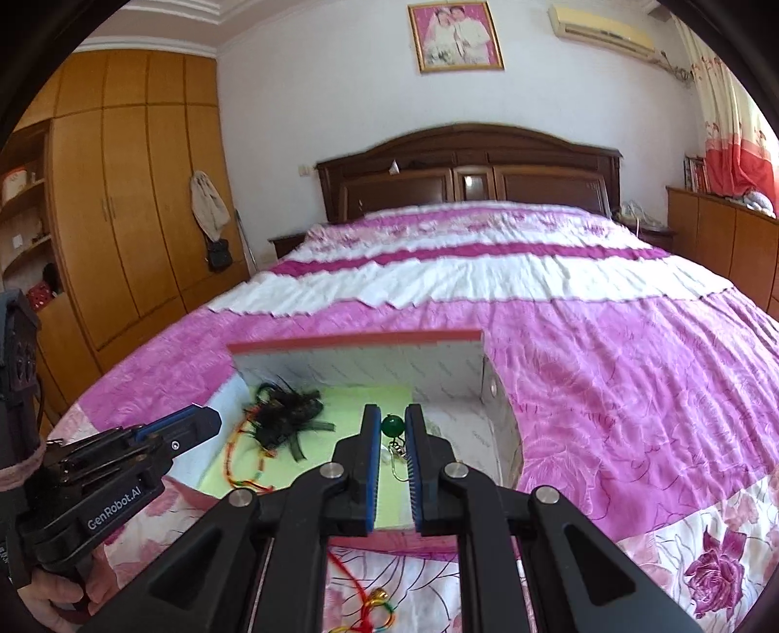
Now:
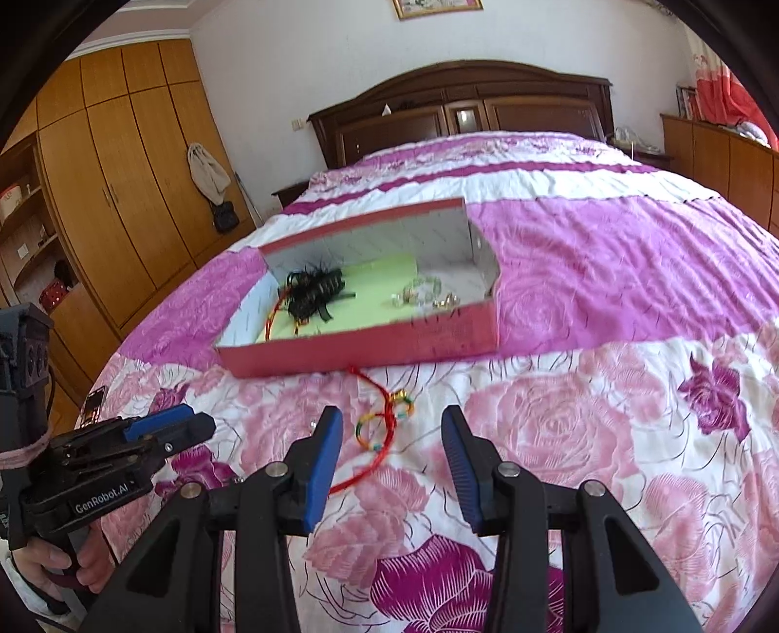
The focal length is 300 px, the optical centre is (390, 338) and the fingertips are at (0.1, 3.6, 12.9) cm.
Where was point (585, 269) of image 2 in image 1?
[612, 424]
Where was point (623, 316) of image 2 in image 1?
[649, 497]
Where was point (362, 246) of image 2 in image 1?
[349, 369]
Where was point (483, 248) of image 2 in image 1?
[498, 396]
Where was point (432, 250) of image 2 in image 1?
[432, 382]
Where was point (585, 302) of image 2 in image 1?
[610, 479]
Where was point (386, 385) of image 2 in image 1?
[363, 579]
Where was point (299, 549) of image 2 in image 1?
out of view
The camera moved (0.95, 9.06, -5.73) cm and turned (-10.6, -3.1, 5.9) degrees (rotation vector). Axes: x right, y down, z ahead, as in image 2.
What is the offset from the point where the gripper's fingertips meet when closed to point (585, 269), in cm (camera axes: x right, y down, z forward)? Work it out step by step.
In image 1: (612, 424)
Lens distortion: too large to triangulate
Estimated depth ~ 26.0 cm
Right of the camera ~ 20.5 cm
Down from the camera ~ -7.2 cm
From the fingertips = (right, down, depth) - fingertips = (20.5, -7.2, 26.0) - (0.1, 3.6, 12.9) = (20.4, -10.8, 13.1) cm
Between the fingers? no
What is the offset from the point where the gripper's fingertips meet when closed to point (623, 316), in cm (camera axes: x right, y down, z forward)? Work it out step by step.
In image 1: (649, 497)
Lens distortion: too large to triangulate
Estimated depth ~ 19.7 cm
Right of the camera ~ 19.9 cm
Down from the camera ~ -1.9 cm
From the fingertips = (right, down, depth) - fingertips = (19.9, -1.9, 19.7) - (0.1, 3.6, 12.9) = (19.8, -5.5, 6.8) cm
Between the fingers? no
